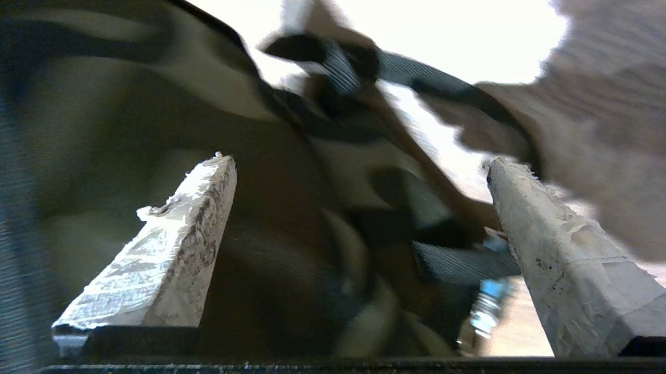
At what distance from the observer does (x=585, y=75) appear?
0.230m

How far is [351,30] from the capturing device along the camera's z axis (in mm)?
285

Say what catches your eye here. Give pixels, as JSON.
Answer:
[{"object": "light-blue clip", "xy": [488, 302]}, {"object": "camouflage fabric", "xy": [155, 104]}]

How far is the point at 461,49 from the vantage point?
257mm

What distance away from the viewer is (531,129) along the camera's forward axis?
25.8 cm

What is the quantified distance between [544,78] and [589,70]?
0.086ft

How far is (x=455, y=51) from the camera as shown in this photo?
0.260 m

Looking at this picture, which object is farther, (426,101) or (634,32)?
(426,101)

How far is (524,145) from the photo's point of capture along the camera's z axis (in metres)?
0.264

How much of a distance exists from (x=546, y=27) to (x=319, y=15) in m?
0.177

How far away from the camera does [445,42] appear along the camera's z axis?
26.0 cm

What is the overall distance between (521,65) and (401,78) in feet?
0.291

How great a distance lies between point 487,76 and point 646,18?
9.3 centimetres

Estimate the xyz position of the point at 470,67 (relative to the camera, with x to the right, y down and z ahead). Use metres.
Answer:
(0.106, -0.095, 0.259)

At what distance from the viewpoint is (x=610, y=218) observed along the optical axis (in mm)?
258

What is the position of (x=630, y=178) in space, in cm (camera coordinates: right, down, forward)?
(21.8, -0.8, 24.3)
